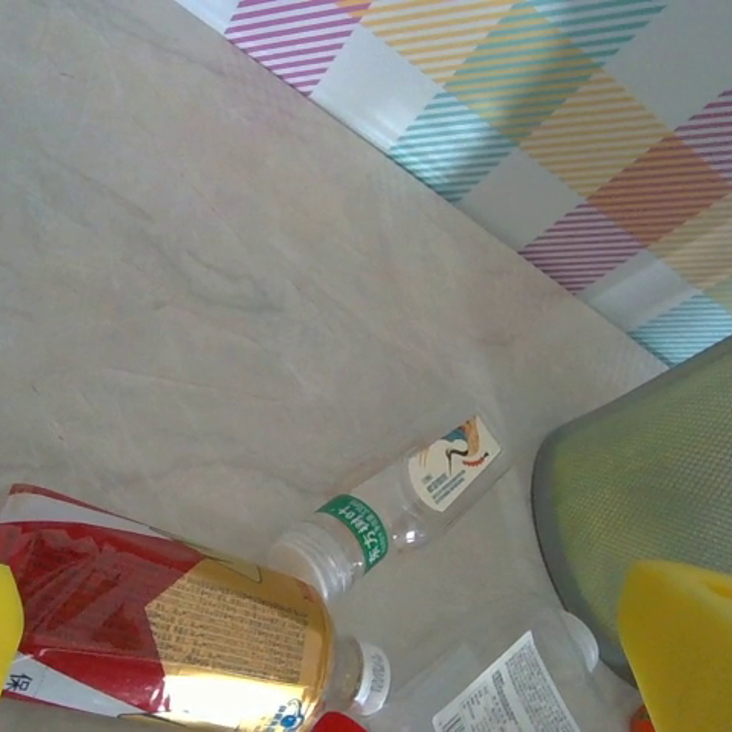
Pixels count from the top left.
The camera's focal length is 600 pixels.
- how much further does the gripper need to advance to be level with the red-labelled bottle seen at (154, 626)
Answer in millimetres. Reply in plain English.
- About 80 millimetres along the axis.
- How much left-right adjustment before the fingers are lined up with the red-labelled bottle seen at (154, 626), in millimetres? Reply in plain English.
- I'd say 56 millimetres to the left.
